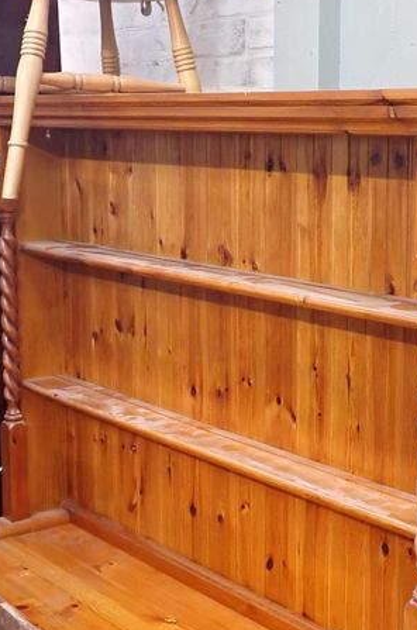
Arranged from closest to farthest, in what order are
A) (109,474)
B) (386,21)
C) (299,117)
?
(299,117) → (386,21) → (109,474)

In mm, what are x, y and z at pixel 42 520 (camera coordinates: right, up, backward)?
(-364, -451, -2563)

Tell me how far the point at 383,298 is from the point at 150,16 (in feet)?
4.00

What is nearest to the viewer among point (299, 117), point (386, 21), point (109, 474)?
point (299, 117)

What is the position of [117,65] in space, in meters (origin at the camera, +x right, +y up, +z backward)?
(-0.20, 0.53, -2.59)

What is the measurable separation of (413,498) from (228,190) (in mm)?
650

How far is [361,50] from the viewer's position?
6.85ft

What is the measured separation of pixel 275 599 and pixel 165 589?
0.84 ft

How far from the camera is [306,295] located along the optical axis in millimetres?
1783

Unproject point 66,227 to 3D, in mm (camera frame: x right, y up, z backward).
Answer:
(-304, 186, -2557)

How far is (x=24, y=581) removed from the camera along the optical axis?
7.41 feet

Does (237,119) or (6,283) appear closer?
(237,119)

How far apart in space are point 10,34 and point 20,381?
73cm

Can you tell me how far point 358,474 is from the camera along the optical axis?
1.86 m

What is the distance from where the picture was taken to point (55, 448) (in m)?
2.60

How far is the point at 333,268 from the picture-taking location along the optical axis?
1.88 meters

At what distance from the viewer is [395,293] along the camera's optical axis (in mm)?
1779

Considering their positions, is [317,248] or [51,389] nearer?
[317,248]

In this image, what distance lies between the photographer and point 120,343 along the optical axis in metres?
2.42

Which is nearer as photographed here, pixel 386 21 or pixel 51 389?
pixel 386 21

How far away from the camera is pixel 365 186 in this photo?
181 centimetres

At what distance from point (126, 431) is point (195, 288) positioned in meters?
0.38

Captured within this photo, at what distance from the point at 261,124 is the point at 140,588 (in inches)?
36.4
